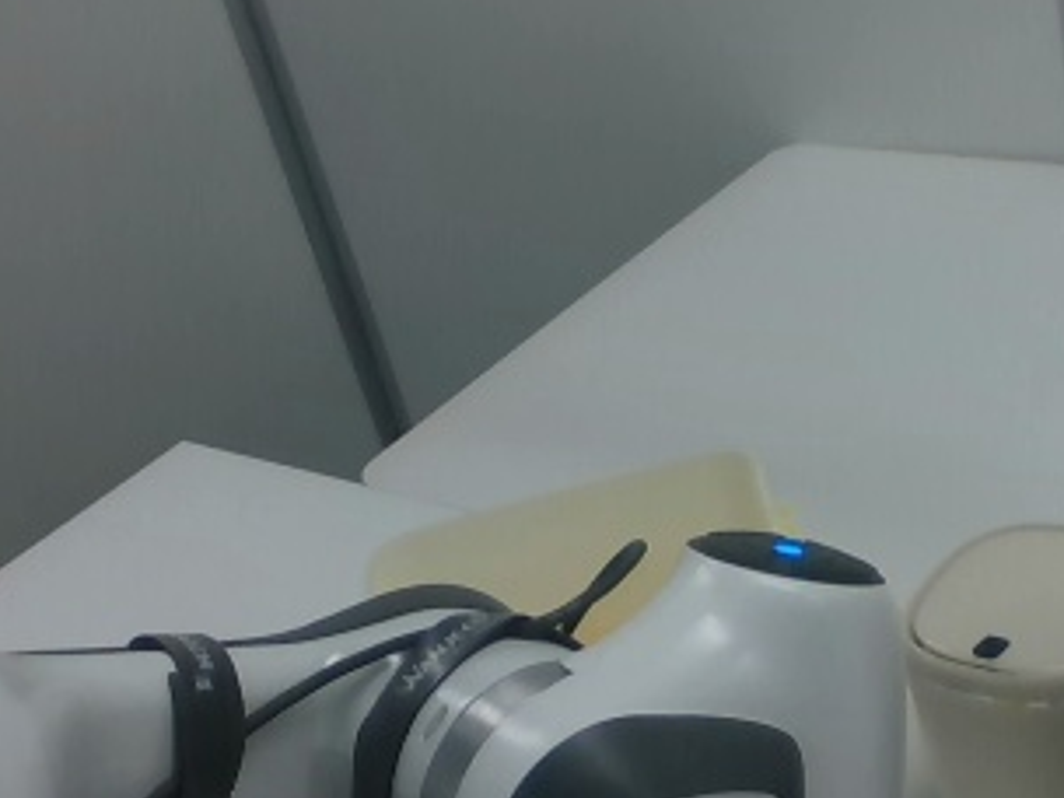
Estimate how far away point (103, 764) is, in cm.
65.5
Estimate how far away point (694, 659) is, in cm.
67.6
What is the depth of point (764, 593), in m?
0.687
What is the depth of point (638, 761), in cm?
64.7
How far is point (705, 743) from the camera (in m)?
0.663
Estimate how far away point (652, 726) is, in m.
0.658
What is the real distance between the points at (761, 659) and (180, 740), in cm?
18.7
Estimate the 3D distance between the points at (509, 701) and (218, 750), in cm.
10.0
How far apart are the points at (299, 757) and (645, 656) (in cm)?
12.9
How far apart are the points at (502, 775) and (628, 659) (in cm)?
5.7
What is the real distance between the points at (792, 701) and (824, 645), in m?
0.021
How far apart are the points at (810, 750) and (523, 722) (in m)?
0.099
